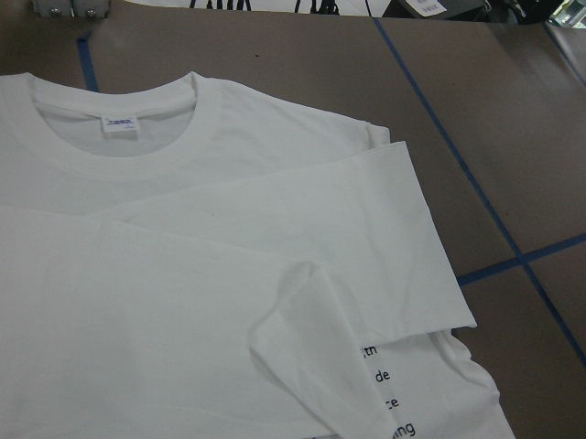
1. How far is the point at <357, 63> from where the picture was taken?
55.9 cm.
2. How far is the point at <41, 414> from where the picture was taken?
27.0 cm.
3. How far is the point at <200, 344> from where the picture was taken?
32.2 cm.
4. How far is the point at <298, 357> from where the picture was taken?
34.1 cm.
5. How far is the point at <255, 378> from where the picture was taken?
32.2 cm.
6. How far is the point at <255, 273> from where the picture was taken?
36.7 cm.
